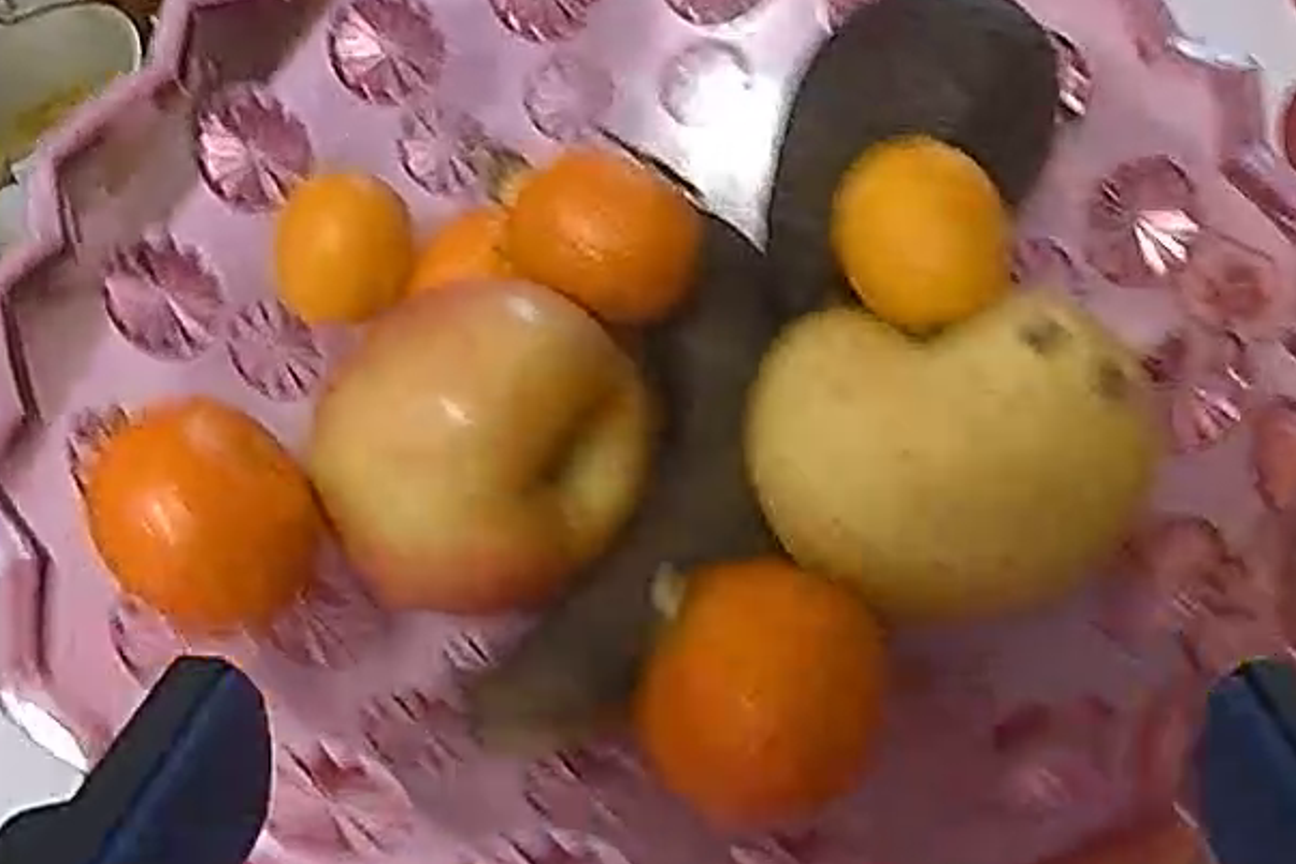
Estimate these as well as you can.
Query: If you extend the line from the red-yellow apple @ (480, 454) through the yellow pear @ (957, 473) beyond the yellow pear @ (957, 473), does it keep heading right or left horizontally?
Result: Right.
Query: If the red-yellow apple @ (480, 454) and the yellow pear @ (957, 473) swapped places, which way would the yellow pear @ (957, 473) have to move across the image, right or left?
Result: Left.
